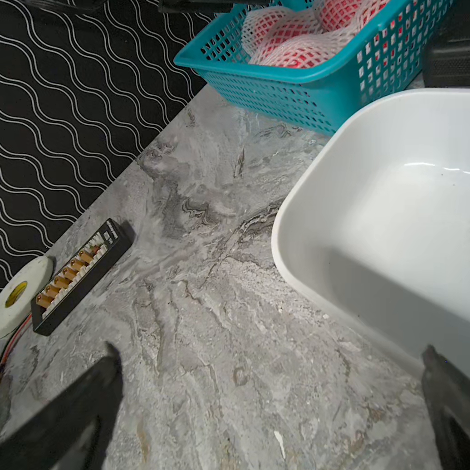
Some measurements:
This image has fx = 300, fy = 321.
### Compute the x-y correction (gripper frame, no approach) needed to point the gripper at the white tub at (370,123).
74 millimeters right, then 31 millimeters up.

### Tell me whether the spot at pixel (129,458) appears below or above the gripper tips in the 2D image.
Below.

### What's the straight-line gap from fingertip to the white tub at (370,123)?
197 millimeters.

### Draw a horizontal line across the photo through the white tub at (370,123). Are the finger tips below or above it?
Below.

